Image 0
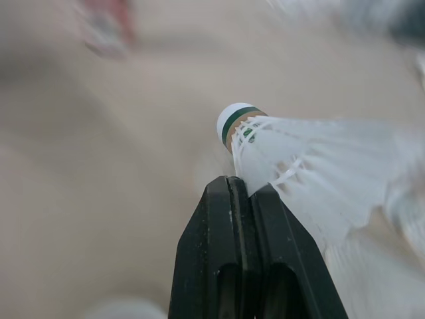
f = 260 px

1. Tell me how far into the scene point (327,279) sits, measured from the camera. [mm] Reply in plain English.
Roughly 57 millimeters.
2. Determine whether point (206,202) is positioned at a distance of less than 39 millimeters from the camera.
no
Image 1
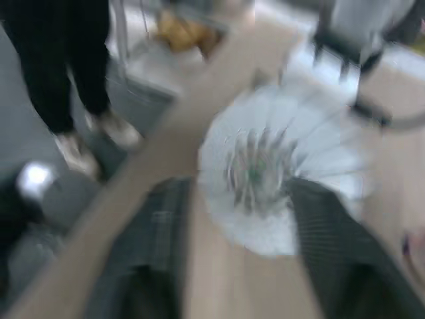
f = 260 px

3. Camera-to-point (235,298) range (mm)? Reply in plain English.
Somewhere near 207 millimeters.
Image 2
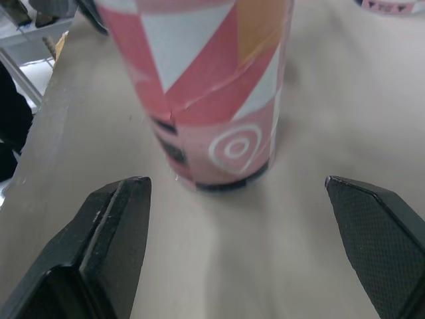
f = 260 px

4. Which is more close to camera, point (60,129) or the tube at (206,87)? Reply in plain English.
It looks like the tube at (206,87) is nearer.
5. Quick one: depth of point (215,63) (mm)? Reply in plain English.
Roughly 78 millimeters.
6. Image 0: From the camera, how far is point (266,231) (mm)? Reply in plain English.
It's 63 millimeters away.
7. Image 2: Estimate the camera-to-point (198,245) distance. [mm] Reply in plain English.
Approximately 128 millimeters.
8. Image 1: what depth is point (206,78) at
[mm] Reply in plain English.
It's about 355 millimeters away.
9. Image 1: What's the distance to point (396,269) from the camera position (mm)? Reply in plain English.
It's 64 millimeters away.
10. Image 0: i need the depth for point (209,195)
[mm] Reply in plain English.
That's 73 millimeters.
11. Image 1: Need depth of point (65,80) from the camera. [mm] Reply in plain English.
It's about 815 millimeters away.
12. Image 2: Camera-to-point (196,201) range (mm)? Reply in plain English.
Approximately 142 millimeters.
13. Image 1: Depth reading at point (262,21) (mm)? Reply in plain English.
Close to 491 millimeters.
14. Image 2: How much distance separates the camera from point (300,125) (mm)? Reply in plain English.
Roughly 164 millimeters from the viewpoint.
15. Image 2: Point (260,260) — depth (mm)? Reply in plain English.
121 millimeters.
